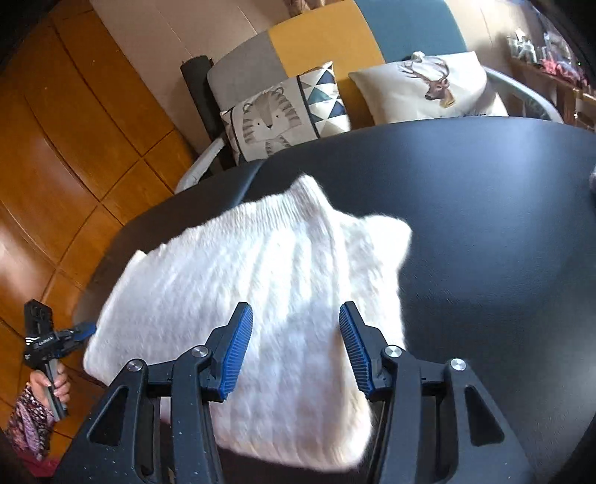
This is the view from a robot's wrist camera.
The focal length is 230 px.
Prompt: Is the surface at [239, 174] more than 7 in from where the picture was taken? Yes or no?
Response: Yes.

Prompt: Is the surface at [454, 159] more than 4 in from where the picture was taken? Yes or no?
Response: Yes.

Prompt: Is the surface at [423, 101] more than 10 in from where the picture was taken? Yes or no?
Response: Yes.

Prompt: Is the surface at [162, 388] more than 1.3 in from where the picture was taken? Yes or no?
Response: Yes.

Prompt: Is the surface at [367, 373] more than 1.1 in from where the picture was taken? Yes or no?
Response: Yes.

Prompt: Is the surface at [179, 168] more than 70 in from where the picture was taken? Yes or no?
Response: No.

